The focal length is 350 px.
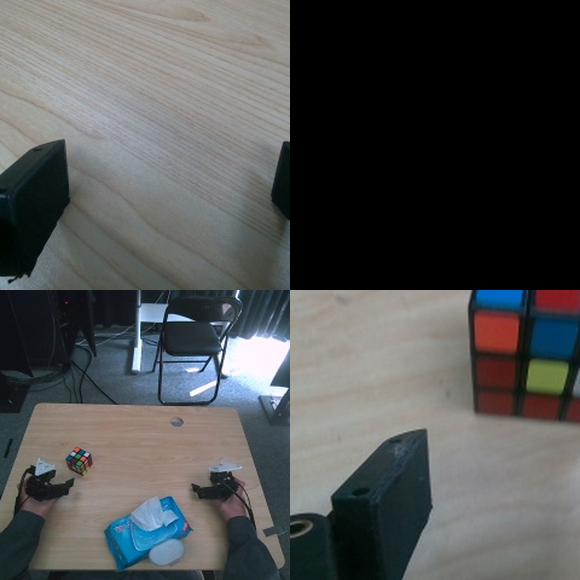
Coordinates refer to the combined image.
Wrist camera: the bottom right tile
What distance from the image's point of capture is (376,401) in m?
0.17

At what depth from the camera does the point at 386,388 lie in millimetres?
171

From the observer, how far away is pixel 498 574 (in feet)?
0.39

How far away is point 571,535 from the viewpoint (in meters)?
0.12

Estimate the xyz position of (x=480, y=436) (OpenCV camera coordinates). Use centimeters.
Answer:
(2.0, 0.1, 15.0)

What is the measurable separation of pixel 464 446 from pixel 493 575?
0.176 ft

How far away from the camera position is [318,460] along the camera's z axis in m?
0.15

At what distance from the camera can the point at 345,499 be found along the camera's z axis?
0.235 feet

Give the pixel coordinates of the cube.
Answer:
(554,329)

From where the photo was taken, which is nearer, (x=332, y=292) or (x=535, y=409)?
(x=535, y=409)

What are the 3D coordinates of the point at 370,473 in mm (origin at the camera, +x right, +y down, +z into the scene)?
(-14, 8, 81)

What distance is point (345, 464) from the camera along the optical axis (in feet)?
0.50

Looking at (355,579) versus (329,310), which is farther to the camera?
(329,310)

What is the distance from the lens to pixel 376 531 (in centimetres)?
7.2

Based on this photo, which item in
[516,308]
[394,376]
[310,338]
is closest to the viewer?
[516,308]

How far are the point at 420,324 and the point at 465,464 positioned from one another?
88 mm

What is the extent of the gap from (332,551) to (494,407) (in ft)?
0.33

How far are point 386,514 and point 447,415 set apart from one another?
0.09m
